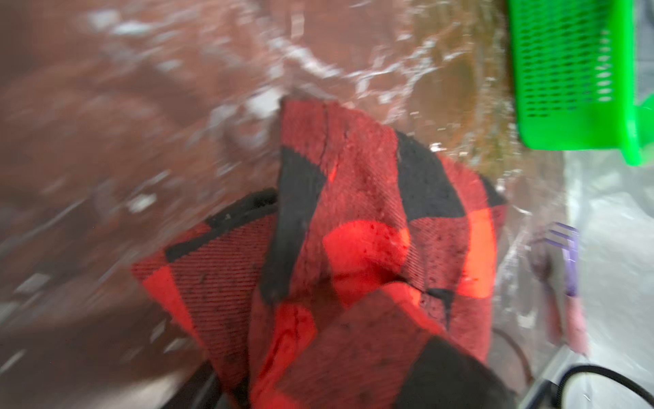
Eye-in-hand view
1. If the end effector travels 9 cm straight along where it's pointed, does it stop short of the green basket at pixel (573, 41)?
yep
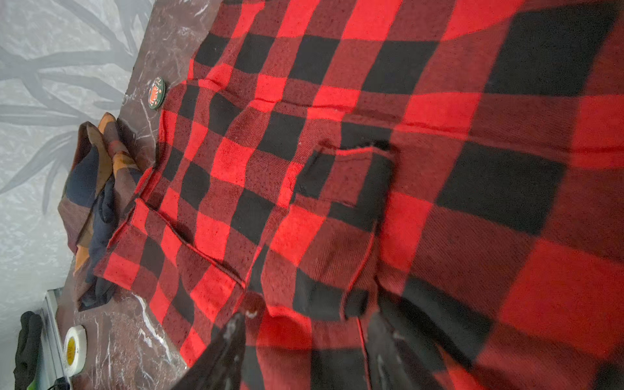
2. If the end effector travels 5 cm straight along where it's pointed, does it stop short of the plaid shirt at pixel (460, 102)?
yep
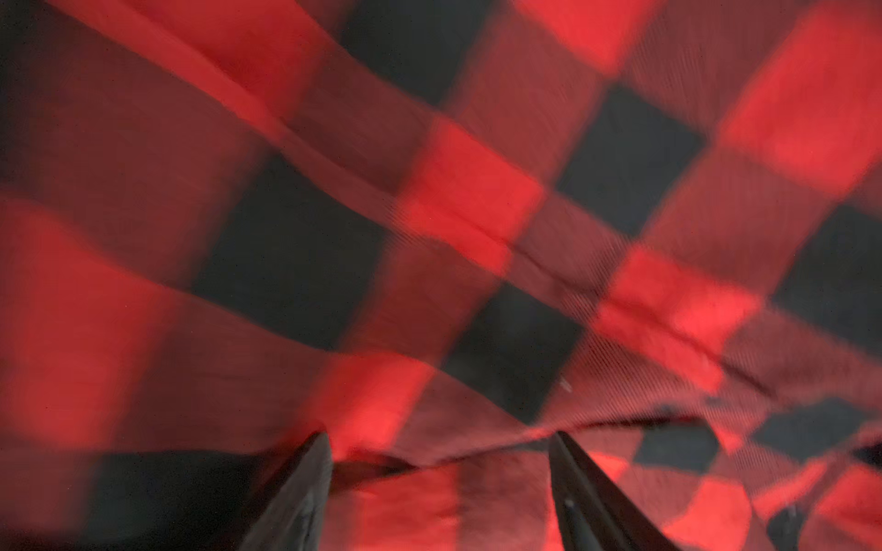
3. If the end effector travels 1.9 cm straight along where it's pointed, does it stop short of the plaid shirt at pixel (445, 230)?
yep
